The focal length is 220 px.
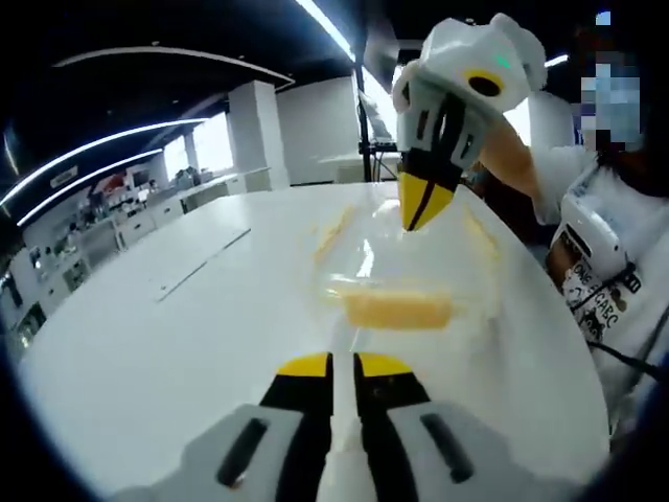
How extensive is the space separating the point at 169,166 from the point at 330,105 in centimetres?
549.5

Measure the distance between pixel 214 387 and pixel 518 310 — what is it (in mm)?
316

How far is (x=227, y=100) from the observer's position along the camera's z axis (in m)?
3.904

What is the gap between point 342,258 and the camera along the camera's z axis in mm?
330

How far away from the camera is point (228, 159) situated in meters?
4.925

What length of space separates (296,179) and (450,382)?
546.6 centimetres

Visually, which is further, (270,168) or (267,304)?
(270,168)

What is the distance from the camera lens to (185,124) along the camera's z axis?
13.967 feet

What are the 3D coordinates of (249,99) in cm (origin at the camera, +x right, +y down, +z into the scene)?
(-175.1, -289.1, 327.6)

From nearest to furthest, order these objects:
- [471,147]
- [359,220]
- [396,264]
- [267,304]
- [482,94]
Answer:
[482,94], [471,147], [267,304], [396,264], [359,220]

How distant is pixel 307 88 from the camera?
4.077 metres

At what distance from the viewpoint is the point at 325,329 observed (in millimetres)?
207

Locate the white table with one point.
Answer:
[157,345]

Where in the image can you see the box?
(401,267)

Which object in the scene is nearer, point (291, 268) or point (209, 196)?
point (291, 268)

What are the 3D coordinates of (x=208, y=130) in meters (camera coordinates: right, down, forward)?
(-3.688, -3.348, 4.712)

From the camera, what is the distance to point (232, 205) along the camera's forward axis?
82.1cm

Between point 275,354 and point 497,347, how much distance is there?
206 mm

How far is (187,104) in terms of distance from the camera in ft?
10.267
